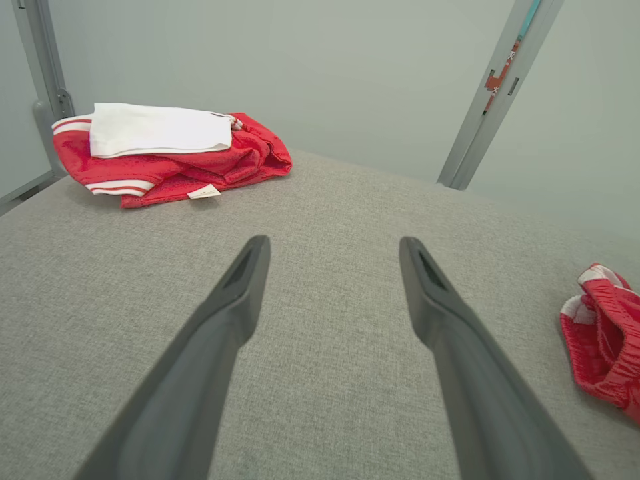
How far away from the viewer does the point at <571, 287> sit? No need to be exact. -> 13 in
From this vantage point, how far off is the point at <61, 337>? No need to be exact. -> 8 in
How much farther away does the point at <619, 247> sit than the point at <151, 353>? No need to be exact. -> 8 in
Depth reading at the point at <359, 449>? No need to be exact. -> 7 in
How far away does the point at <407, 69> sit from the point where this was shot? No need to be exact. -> 25 in
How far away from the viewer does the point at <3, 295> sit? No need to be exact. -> 9 in
